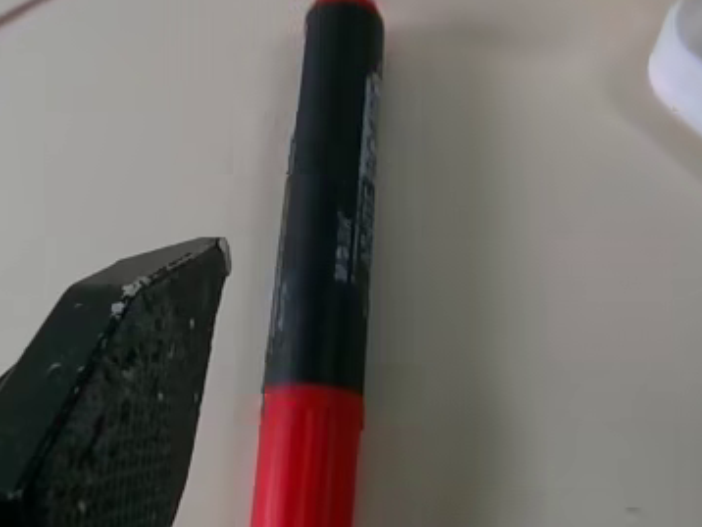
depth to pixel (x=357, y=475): 15 centimetres
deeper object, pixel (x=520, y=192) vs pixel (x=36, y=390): Pixel (x=520, y=192)
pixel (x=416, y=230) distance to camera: 16 centimetres
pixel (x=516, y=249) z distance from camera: 16 centimetres
